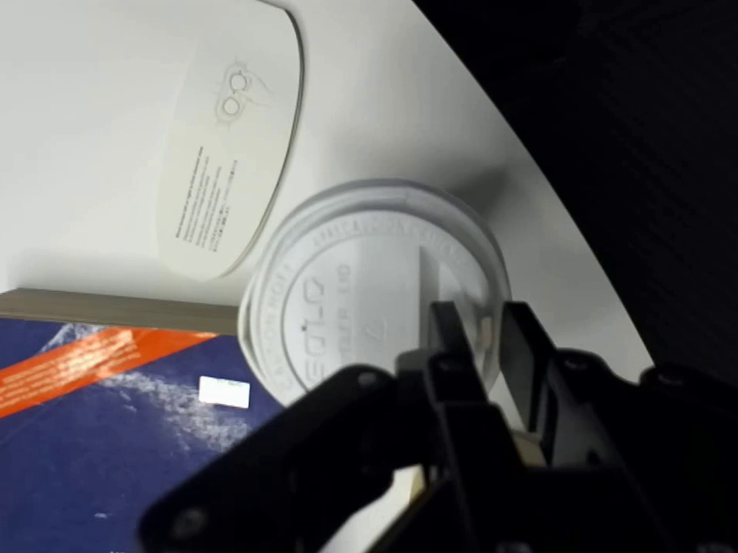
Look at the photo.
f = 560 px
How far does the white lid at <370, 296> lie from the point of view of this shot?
Roughly 0.18 meters.
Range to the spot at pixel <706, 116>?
It's roughly 1.03 meters from the lens.
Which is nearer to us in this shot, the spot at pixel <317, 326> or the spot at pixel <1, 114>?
The spot at pixel <317, 326> is nearer.
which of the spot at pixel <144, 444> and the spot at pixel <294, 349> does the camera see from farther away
the spot at pixel <144, 444>
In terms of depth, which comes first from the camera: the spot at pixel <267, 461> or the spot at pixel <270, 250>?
It's the spot at pixel <267, 461>.
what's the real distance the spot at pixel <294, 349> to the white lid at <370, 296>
Around 0.03 meters.
